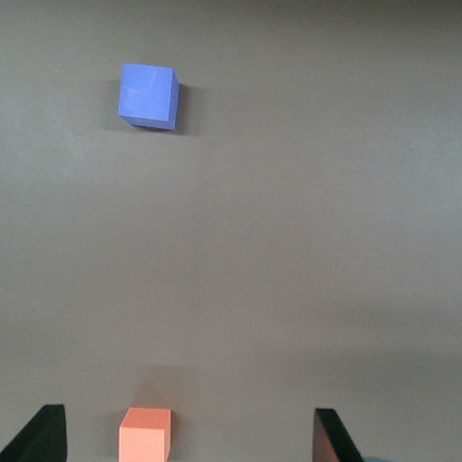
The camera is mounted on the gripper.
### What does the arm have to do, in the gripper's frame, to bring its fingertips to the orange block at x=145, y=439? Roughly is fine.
Left: 9 centimetres; down: 22 centimetres; forward: 36 centimetres.

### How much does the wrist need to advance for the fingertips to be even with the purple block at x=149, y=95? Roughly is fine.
35 centimetres.

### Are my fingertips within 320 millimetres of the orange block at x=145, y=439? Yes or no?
No.

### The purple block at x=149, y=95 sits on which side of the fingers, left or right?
Left.

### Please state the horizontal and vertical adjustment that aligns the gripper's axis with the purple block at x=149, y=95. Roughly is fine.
Left: 7 centimetres; up: 22 centimetres.

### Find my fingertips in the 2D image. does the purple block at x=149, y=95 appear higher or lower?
Higher.

